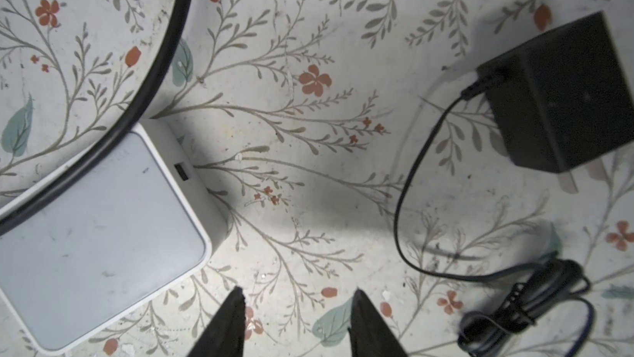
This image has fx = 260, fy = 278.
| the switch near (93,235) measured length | 4 in. |
